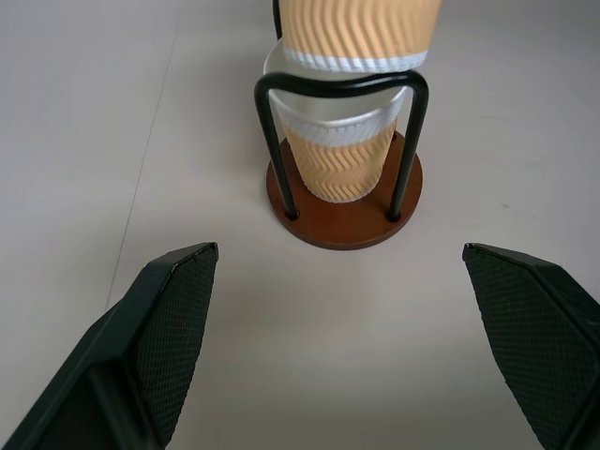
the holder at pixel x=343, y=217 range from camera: 23.0 cm.
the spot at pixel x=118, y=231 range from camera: 26.4 cm.
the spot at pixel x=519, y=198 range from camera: 24.2 cm.
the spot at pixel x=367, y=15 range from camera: 11.6 cm.
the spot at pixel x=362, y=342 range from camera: 21.5 cm.
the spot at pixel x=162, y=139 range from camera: 29.4 cm.
